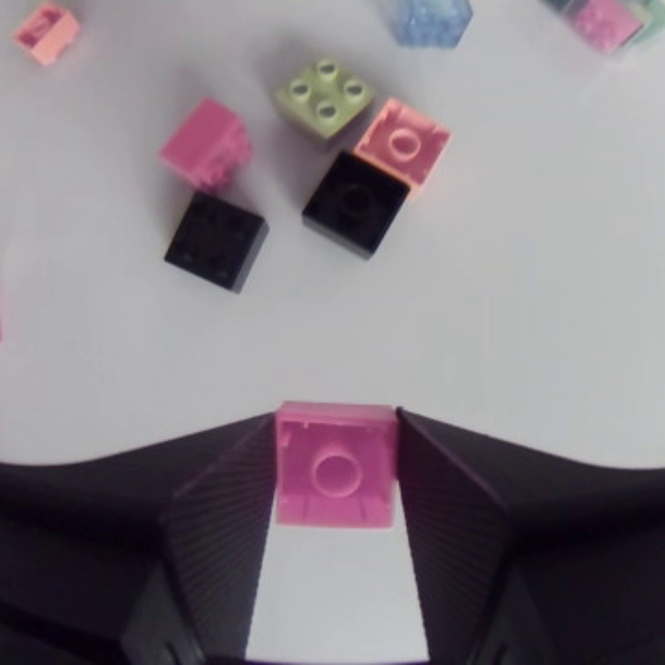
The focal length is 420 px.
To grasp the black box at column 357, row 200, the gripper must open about 3.1 cm.
